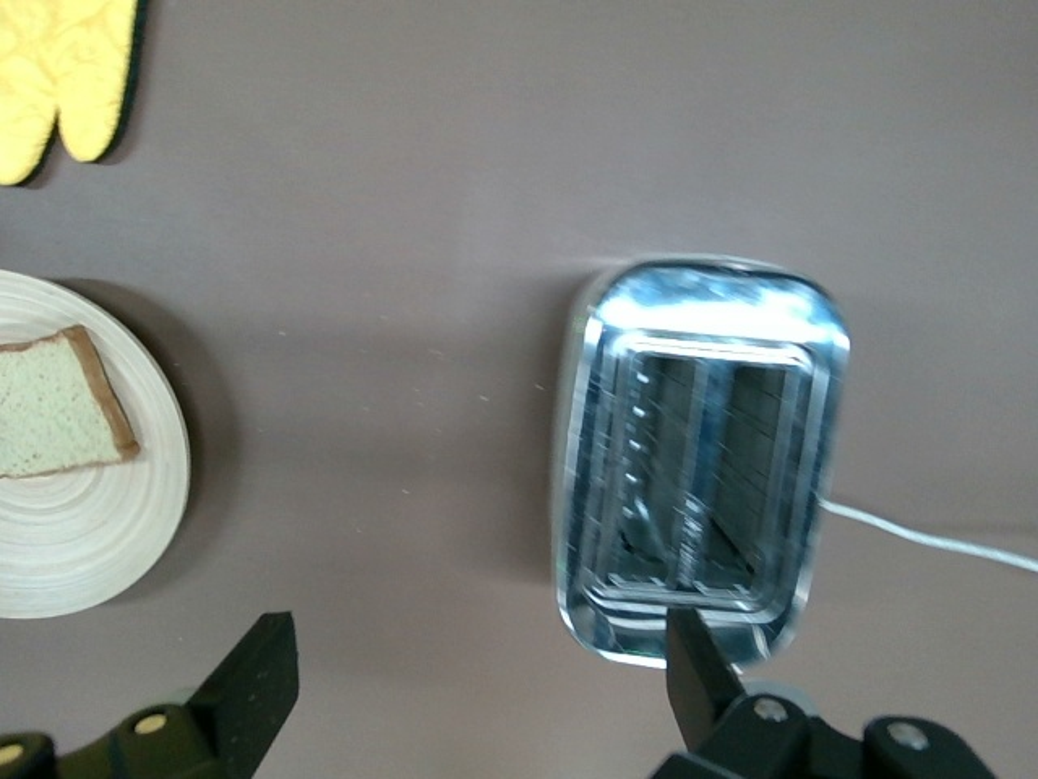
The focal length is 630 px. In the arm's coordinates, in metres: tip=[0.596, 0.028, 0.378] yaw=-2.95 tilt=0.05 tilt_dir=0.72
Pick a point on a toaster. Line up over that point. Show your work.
Toaster: at (701, 463)
Going straight down, the gripper lands at: (523, 400)
Offset right in the picture ≈ 0.109 m
Offset up in the picture ≈ -0.012 m
Picture right, in the arm's axes = (cos(yaw), sin(yaw)) = (cos(-2.95), sin(-2.95)) = (-0.982, -0.190)
Picture up, in the arm's axes = (-sin(yaw), cos(yaw)) = (0.190, -0.982)
Move = offset right * picture right + offset up * picture up = 0.109 * (-0.982, -0.190) + (-0.012) * (0.190, -0.982) = (-0.109, -0.009) m
Target = tip + move = (0.596, 0.028) + (-0.109, -0.009) = (0.487, 0.019) m
Length of the move = sqrt((-0.109)^2 + (-0.009)^2) = 0.109 m
Lined up before the move (within 0.02 m)? 0.109 >= 0.02, so no
